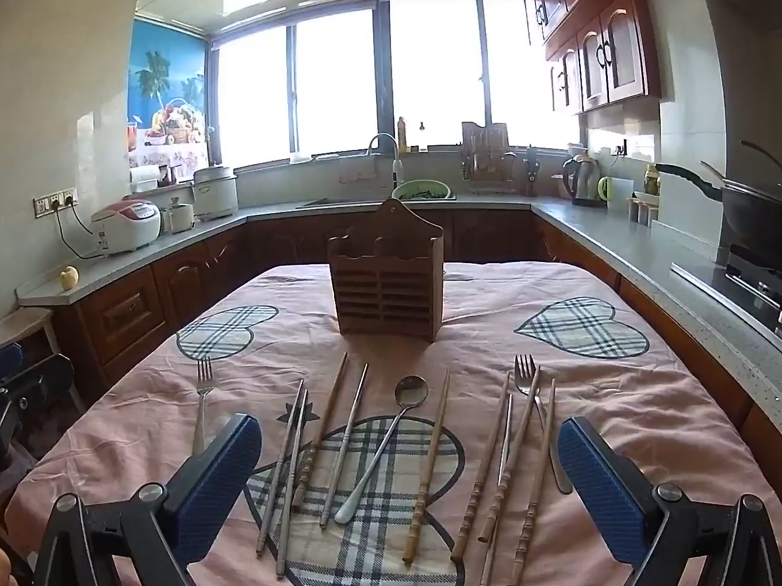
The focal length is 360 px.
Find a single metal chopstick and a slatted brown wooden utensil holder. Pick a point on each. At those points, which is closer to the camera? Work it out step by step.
Single metal chopstick: at (345, 443), depth ≈ 30.2 cm
Slatted brown wooden utensil holder: at (390, 282), depth ≈ 46.3 cm
Comparison: 30.2 < 46.3
Closer to the camera: single metal chopstick
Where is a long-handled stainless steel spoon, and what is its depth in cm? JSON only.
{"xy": [347, 508], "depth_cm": 23.9}
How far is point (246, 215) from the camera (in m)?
1.730
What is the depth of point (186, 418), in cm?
33.1
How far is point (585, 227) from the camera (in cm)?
95.7
